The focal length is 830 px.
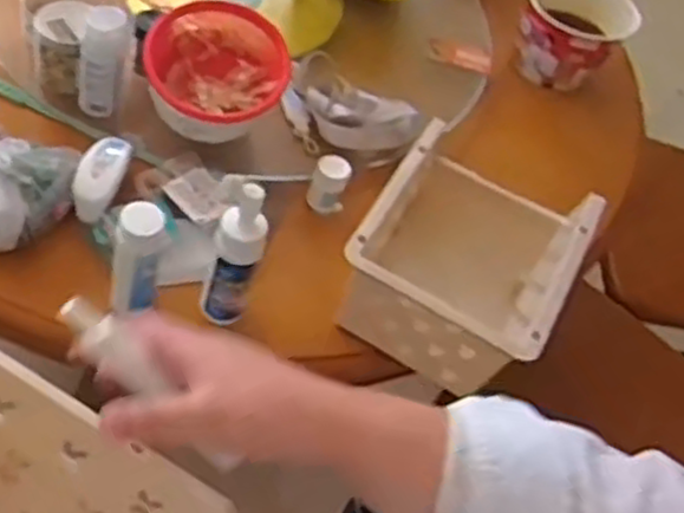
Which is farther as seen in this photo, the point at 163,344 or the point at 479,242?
the point at 479,242

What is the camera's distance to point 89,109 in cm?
99.6

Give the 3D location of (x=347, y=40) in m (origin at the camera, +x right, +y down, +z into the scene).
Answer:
(0.000, -0.333, 1.301)

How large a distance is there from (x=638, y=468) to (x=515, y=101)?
867 mm

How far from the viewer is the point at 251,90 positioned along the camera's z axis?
3.287 ft

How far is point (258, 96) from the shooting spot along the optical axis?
99.1cm

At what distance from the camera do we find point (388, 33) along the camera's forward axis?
1.286 m

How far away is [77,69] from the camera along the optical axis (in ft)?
3.162

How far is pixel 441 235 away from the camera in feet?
3.489

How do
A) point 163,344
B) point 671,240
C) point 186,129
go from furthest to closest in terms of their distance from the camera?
point 671,240
point 186,129
point 163,344

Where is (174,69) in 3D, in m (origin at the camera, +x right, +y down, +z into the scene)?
(-0.205, -0.228, 0.980)

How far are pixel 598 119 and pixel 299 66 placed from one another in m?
0.418

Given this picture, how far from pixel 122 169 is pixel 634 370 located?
2.953 ft

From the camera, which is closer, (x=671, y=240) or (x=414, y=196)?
(x=414, y=196)

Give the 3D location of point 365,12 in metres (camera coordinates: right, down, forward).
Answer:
(0.026, -0.368, 1.277)

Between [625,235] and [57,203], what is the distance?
1364 mm

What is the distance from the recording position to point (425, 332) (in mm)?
897

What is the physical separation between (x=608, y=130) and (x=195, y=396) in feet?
3.089

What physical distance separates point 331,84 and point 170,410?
2.481 feet

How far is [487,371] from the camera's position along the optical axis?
869 millimetres

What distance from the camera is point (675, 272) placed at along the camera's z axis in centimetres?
188.7

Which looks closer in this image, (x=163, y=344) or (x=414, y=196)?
(x=163, y=344)

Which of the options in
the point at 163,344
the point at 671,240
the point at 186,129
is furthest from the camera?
the point at 671,240
